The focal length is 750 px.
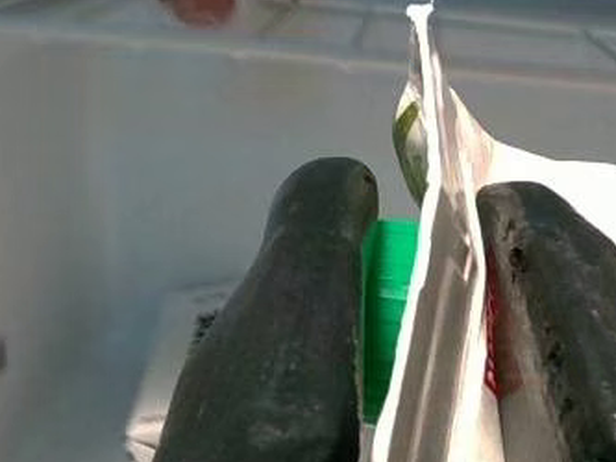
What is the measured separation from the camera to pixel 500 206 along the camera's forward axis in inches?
3.52

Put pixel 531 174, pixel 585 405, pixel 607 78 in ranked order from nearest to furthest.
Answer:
1. pixel 585 405
2. pixel 531 174
3. pixel 607 78

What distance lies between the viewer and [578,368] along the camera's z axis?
6.4 cm

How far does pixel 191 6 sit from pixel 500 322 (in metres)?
0.170

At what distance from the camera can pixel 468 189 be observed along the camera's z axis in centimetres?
10.0

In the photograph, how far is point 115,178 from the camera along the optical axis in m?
0.332

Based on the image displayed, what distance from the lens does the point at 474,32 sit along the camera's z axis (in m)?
0.290

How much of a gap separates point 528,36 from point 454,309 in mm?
232

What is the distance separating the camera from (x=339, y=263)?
7.3cm

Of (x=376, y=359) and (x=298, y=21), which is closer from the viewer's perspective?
(x=376, y=359)

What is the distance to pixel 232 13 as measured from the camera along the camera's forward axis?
228 millimetres

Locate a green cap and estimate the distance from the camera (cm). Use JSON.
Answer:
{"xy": [385, 287], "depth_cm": 8.5}

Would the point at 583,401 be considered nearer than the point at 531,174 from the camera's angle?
Yes

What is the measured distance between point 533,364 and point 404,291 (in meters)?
0.019

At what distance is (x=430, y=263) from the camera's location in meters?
0.084

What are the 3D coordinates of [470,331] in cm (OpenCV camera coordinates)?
(1.9, 1.2, 8.7)

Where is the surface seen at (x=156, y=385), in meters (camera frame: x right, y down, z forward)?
(-0.061, 0.061, 0.315)
